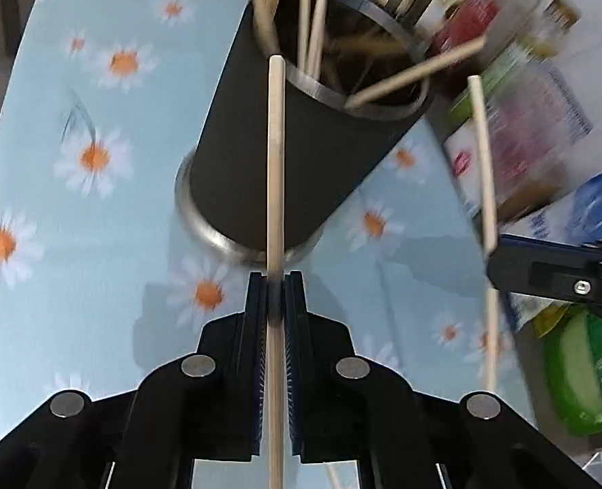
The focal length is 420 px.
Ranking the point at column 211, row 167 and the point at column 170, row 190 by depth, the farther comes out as the point at column 170, row 190.
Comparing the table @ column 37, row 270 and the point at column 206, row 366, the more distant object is the table @ column 37, row 270.
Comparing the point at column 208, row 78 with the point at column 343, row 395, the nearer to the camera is the point at column 343, row 395.
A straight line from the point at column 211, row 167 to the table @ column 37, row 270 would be 0.136 m long.
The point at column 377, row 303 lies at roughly 0.331 m from the camera.
